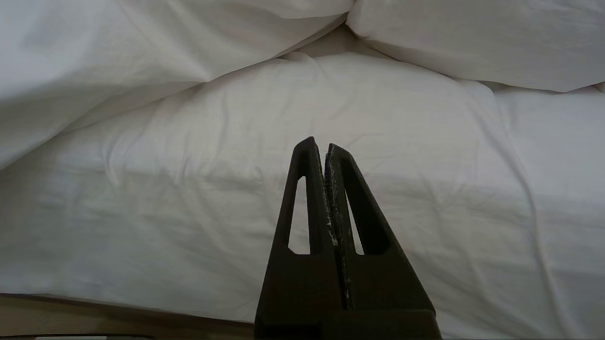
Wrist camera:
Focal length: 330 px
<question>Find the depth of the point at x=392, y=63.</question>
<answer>30.9cm</answer>
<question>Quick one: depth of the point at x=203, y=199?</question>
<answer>27.9cm</answer>
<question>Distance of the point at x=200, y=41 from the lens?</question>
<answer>26.5cm</answer>
